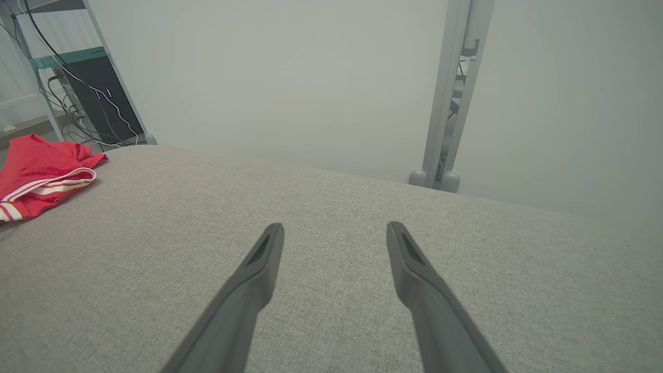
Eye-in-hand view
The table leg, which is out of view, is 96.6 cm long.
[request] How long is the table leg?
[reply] 96.6 cm
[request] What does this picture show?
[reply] Two grey gripper fingers reach over a mostly bare grey surface, with a crumpled red cloth at the left and pale panels behind.
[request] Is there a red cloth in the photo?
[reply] Yes, there is.
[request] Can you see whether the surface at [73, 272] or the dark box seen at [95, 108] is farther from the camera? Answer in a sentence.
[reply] Comparing the dark box seen at [95, 108] and the surface at [73, 272], the more distant object is the dark box seen at [95, 108].
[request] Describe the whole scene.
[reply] A gripper's two dark grey fingers point forward over a speckled grey surface that is mostly empty. A crumpled red cloth with white stripes lies at the left edge, near some loose cables and a dark boxy object. Plain pale panels with a metal post between them stand at the back.
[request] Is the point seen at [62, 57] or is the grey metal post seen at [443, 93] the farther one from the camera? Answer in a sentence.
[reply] Depth comparison of the point seen at [62, 57] and the grey metal post seen at [443, 93]: the farther is the point seen at [62, 57].
